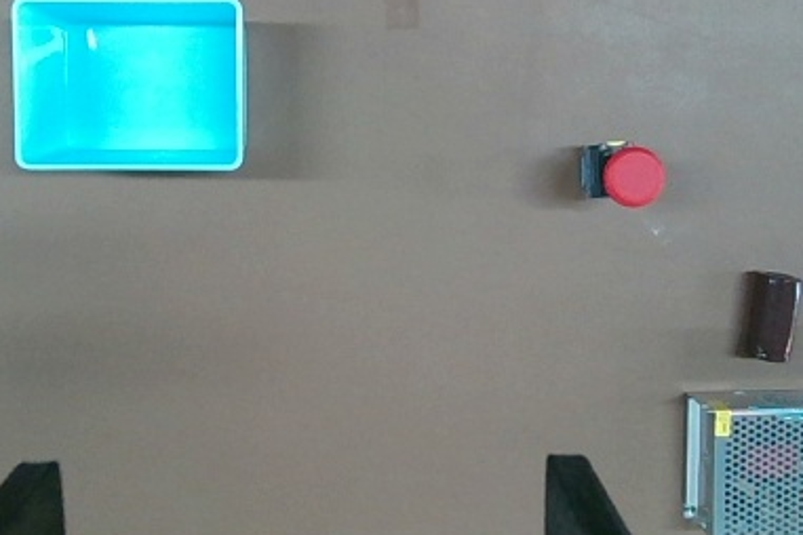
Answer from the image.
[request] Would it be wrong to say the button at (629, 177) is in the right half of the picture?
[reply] no
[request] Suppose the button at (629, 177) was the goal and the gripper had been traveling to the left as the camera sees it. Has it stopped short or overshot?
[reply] overshot
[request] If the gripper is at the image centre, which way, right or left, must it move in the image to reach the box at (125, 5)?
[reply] left
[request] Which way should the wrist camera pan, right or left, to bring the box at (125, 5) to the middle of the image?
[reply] left
